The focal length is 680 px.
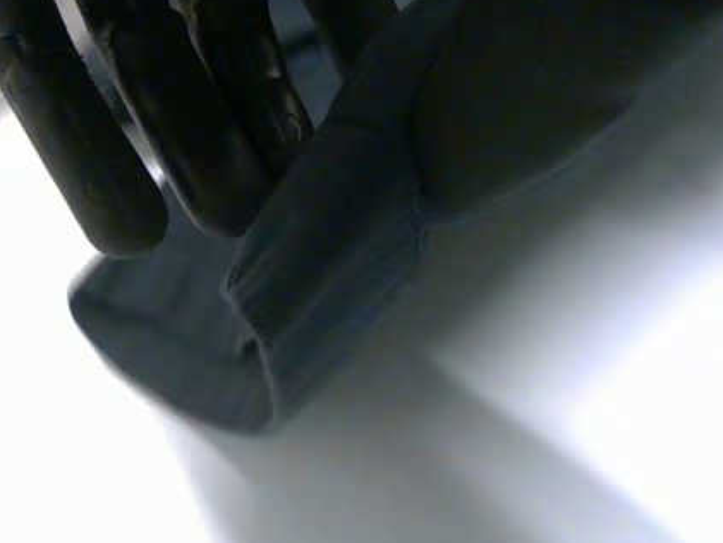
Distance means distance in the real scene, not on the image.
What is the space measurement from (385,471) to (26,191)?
0.417 meters

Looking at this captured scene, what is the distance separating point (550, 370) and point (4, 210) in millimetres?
469

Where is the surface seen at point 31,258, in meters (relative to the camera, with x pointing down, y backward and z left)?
(-0.010, -0.511, 0.260)

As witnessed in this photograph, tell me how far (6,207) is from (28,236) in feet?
0.191

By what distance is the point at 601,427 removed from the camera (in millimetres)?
322

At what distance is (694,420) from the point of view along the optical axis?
0.313 m

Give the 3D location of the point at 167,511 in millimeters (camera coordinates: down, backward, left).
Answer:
(127, -355, 103)

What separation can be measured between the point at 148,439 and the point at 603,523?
0.786 feet

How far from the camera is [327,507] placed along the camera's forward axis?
336mm

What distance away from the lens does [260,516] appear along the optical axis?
0.342 m

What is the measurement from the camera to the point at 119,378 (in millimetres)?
416

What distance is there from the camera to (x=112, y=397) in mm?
406

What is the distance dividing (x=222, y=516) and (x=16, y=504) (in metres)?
0.135

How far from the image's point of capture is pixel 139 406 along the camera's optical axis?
1.311 ft

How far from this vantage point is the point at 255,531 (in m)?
0.338

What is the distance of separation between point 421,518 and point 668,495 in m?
0.106

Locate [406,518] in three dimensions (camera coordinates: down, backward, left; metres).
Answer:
(0.115, -0.323, -0.020)

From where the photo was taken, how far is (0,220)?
0.553 metres
